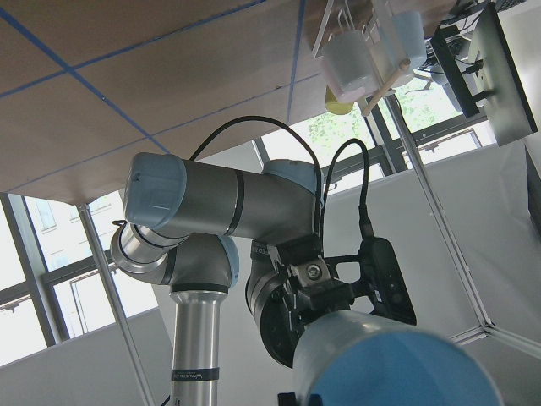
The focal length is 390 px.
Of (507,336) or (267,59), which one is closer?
(267,59)

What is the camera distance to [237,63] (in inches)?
31.63

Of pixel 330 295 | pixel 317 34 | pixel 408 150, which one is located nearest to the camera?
pixel 330 295

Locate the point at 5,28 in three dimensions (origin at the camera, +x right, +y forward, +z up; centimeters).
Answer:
(-32.6, 47.8, 21.7)

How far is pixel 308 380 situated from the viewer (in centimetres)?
19.9

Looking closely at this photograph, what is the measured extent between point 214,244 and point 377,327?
48.5 centimetres

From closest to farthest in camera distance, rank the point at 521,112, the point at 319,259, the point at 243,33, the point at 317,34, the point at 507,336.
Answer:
the point at 319,259 < the point at 243,33 < the point at 317,34 < the point at 521,112 < the point at 507,336

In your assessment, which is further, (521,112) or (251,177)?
(521,112)

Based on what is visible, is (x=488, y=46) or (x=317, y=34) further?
(x=488, y=46)

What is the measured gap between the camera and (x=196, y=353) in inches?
24.29

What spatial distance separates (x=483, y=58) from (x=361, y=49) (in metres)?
0.584

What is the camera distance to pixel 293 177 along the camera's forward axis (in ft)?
1.574

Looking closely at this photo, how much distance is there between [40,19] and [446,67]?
1072 millimetres

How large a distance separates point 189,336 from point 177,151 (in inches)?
28.36

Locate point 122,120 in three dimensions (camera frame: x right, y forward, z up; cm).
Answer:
(-32.4, 85.7, 18.5)

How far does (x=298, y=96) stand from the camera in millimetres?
1144

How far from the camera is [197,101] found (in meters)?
0.912

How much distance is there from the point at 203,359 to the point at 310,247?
34.3cm

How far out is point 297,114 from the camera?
51.77 inches

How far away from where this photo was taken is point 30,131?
752 mm

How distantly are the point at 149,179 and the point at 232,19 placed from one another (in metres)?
0.380

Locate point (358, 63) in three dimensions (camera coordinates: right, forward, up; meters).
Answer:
(0.149, 0.667, 0.240)

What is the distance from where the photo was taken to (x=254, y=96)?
101.4cm
